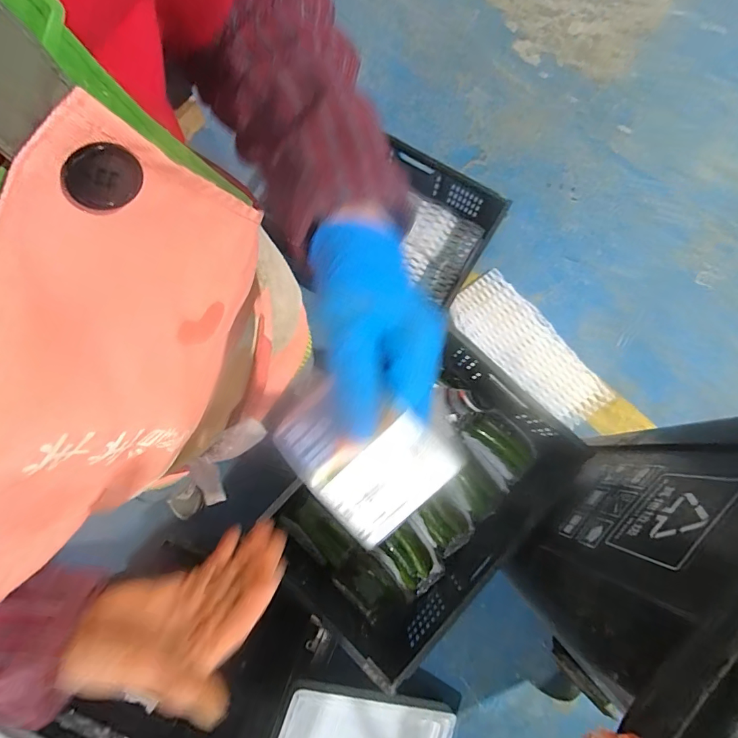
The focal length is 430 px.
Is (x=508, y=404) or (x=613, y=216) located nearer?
(x=508, y=404)

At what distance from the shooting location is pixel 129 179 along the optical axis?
14.7cm

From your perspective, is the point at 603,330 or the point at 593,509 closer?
the point at 593,509

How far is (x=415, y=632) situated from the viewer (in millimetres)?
849

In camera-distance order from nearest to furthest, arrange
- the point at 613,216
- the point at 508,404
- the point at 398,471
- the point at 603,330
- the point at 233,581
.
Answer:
the point at 398,471
the point at 233,581
the point at 508,404
the point at 603,330
the point at 613,216

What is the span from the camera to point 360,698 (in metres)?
1.015

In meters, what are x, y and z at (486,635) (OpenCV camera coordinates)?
(0.335, 0.759, 1.220)

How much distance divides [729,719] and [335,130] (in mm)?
456

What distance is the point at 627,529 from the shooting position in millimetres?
648

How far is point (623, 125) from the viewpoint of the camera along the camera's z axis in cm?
156.8

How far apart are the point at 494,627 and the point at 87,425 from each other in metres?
1.360

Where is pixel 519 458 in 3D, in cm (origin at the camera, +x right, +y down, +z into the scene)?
(36.2, 21.6, 103.0)

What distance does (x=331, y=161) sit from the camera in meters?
0.241

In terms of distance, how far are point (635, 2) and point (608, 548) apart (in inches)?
83.62

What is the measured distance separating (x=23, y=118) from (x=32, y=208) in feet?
0.084

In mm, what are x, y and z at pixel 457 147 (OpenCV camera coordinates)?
(317, -796, 1533)

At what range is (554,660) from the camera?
1183mm

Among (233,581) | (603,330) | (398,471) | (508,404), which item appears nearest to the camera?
(398,471)

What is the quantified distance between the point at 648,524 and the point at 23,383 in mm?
737

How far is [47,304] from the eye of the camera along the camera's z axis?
149 mm

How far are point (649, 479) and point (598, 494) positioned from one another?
103 millimetres

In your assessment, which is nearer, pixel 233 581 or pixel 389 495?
pixel 389 495

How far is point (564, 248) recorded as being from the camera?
142.7cm
